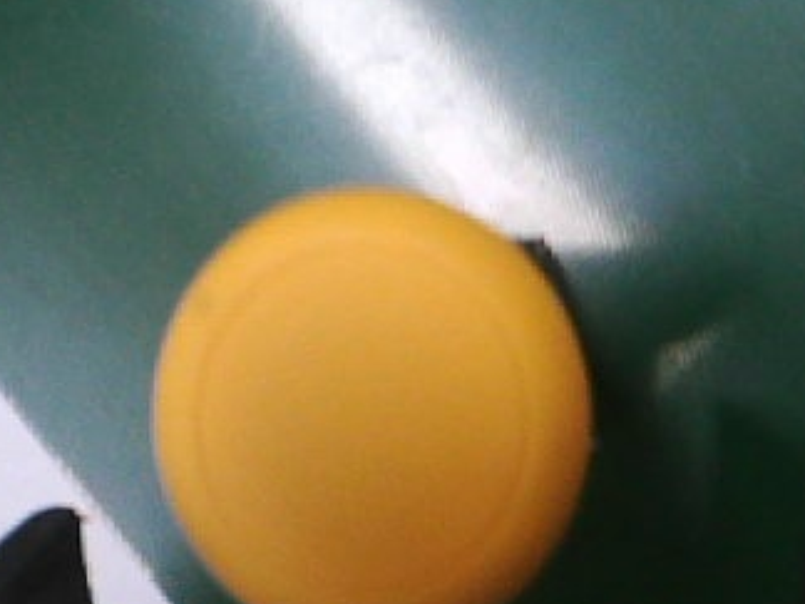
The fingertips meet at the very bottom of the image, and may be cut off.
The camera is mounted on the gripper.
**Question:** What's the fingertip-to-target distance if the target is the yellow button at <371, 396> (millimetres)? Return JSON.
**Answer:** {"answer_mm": 21}

